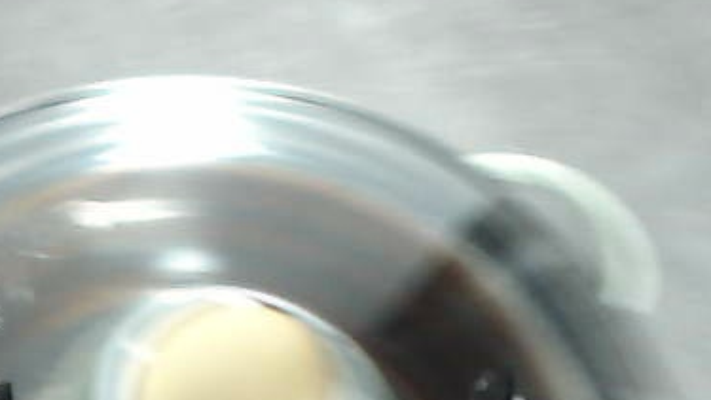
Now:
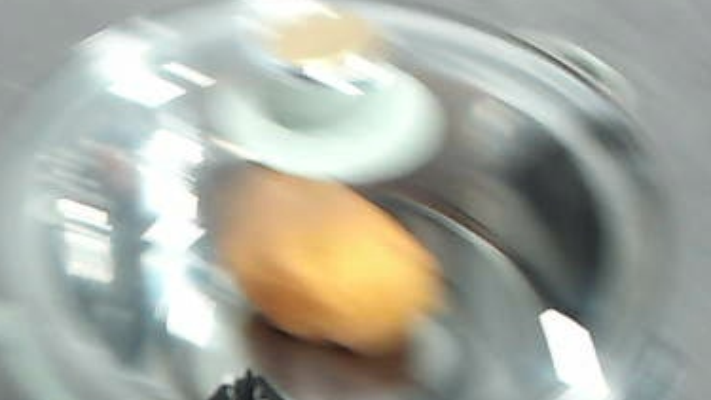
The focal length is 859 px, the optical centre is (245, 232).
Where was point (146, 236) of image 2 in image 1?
out of view
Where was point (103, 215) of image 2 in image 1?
out of view
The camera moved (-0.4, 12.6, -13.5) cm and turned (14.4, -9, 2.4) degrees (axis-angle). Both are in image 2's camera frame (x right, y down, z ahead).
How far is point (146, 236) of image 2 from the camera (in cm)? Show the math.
Match in image 1: out of view, so can't triangulate
Estimated depth ≈ 37.3 cm
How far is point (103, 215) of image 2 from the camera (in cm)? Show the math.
Match in image 1: out of view, so can't triangulate
Estimated depth ≈ 34.8 cm
